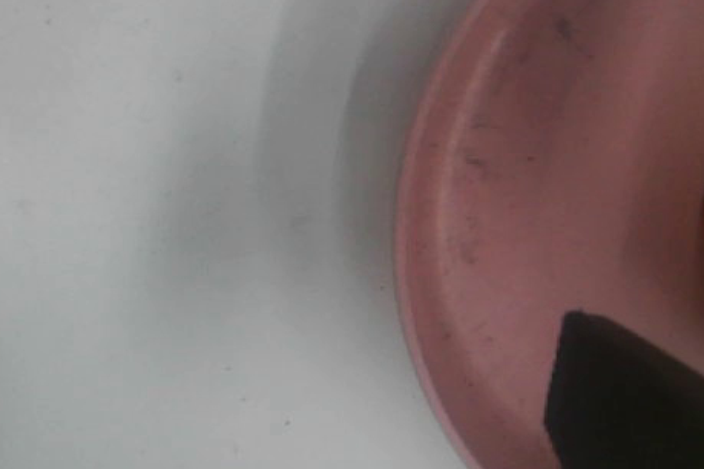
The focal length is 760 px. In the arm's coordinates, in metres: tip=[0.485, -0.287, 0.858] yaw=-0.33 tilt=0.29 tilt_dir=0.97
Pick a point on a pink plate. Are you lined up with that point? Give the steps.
Pink plate: pixel (517, 233)
Going straight down, the gripper lands at: (238, 257)
Offset right in the picture ≈ 0.078 m
Offset up in the picture ≈ 0.007 m
Picture right, in the arm's axes = (cos(yaw), sin(yaw)) = (cos(-0.33), sin(-0.33)) = (0.946, -0.324)
Picture up, in the arm's axes = (-sin(yaw), cos(yaw)) = (0.324, 0.946)
Move = offset right · picture right + offset up · picture up = 0.078 · (0.946, -0.324) + 0.007 · (0.324, 0.946) = (0.076, -0.019) m
Goal = tip + move = (0.485, -0.287) + (0.076, -0.019) = (0.561, -0.306) m
Distance to move = √(0.076² + (-0.019)²) = 0.078 m
Lined up (within 0.02 m)? 0.078 ≥ 0.02, so no
